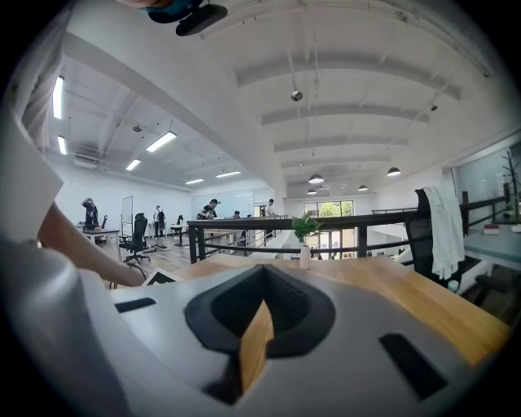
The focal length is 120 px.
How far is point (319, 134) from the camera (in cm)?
378.5
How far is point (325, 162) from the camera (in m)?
5.187
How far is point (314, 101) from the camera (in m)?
2.423
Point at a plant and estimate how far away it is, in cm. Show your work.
Location: (306, 225)
Endpoints: (294, 232), (314, 218)
Apparent size = sqrt((314 - 294)**2 + (232 - 218)**2) = 24 px
Real size ~ 11.9 cm
Distance = focal length * real size / apparent size = 120 * 11.9 / 24 = 59.5 cm
